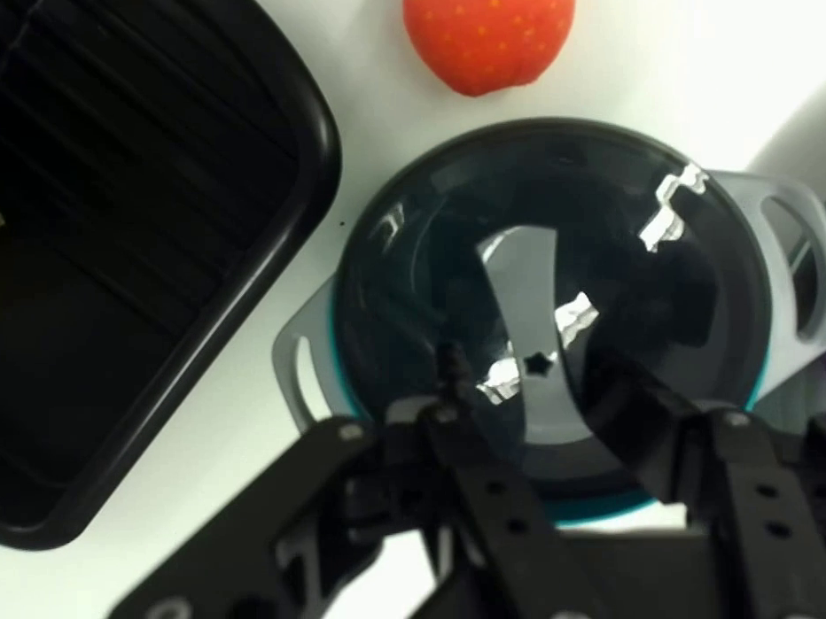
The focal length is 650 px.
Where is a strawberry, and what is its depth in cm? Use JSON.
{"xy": [491, 34], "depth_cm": 19.3}
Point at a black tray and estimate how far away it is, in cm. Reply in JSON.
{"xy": [40, 336], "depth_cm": 28.6}
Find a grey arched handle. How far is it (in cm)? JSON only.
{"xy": [536, 290], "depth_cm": 16.1}
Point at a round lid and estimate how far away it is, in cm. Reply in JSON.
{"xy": [439, 230], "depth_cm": 16.4}
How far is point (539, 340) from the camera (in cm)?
16.3
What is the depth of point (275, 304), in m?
0.270
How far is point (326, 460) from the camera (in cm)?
11.1
